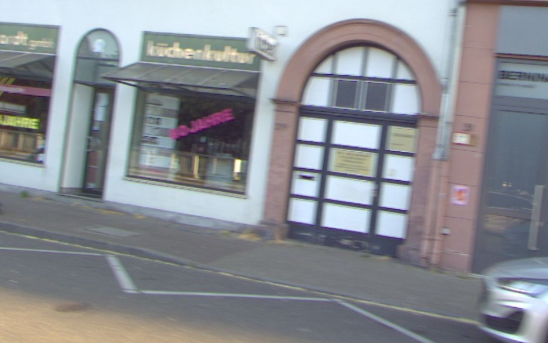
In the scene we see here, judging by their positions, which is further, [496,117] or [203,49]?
[203,49]

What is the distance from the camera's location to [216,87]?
33.0ft

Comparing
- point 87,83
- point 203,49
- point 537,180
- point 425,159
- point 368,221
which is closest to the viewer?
point 537,180

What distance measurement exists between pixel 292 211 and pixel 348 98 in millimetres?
2266

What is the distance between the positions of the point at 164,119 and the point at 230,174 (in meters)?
1.85

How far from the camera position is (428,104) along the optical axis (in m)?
9.49

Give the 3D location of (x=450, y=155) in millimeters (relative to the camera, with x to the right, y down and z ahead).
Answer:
(2985, -258, 9322)

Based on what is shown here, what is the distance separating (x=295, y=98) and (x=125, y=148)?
3.78 meters

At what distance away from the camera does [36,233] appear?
943 cm

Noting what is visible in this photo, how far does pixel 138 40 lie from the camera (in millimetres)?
11975

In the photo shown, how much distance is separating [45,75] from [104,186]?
4.13 meters

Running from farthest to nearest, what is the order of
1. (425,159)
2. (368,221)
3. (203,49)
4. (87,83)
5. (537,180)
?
(87,83) > (203,49) > (368,221) > (425,159) > (537,180)

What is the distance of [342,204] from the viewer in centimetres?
1033

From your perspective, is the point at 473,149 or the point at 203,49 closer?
the point at 473,149

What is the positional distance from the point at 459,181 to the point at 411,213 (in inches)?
38.1

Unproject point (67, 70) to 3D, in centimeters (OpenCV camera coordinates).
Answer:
(-424, -203, 1263)

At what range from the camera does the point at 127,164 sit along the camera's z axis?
12.0 m

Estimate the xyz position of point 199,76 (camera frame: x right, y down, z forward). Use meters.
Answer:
(-1.32, -1.67, 10.76)

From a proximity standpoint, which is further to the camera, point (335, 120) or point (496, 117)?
point (335, 120)

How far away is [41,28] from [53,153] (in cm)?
256

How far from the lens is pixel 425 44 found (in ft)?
31.4

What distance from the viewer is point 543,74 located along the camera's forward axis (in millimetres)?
8879

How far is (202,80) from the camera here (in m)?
10.6
